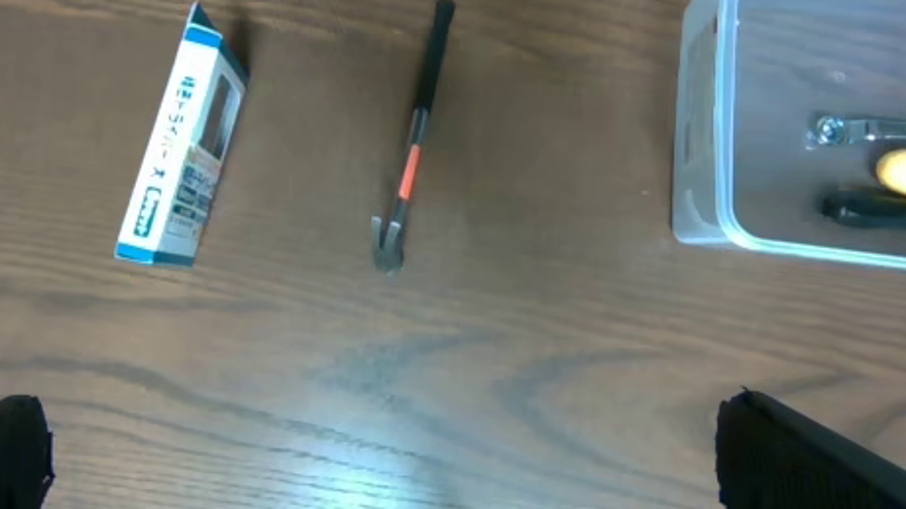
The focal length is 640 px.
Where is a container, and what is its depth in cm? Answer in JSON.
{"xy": [857, 8], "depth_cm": 42.2}
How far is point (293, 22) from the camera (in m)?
0.438
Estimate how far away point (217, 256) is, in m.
0.413
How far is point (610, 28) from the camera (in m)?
0.430
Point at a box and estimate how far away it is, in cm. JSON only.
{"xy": [185, 156], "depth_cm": 34.8}
